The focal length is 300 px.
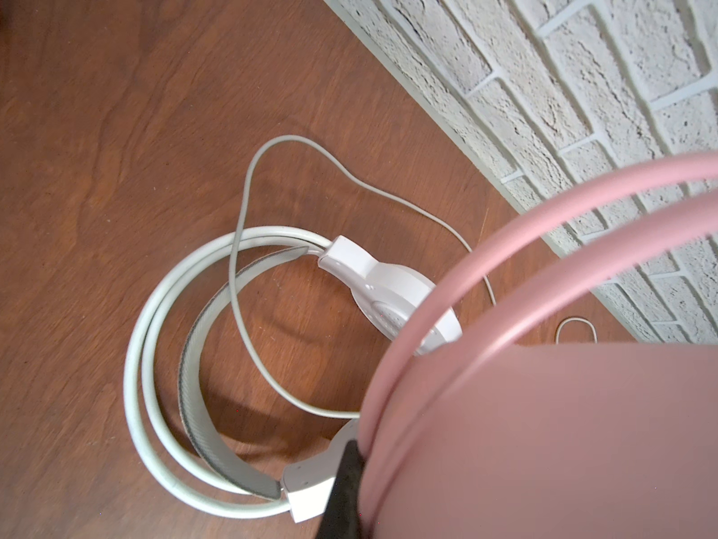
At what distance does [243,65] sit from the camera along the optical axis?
0.876ft

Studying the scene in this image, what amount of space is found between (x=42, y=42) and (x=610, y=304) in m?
0.86

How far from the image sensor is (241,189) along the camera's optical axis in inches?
9.94

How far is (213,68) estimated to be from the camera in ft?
0.83

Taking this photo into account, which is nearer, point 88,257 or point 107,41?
point 88,257

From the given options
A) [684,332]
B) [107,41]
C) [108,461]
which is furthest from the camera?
[684,332]

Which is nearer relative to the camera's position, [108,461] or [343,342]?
[108,461]

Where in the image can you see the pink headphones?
(576,419)

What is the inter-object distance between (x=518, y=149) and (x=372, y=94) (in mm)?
218

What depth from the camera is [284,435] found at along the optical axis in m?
0.24

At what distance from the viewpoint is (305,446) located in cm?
25.1

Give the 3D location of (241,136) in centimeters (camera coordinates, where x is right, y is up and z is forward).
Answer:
(-9.7, 10.2, 25.8)

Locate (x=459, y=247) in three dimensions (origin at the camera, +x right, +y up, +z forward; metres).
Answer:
(0.126, 0.025, 0.374)

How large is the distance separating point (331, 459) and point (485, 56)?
40.2cm

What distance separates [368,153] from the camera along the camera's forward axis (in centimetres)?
32.1

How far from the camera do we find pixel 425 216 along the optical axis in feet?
1.15

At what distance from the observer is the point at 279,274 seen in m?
0.26

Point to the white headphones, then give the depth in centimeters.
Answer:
[394, 289], 21.2 centimeters

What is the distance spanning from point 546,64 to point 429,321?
378 millimetres
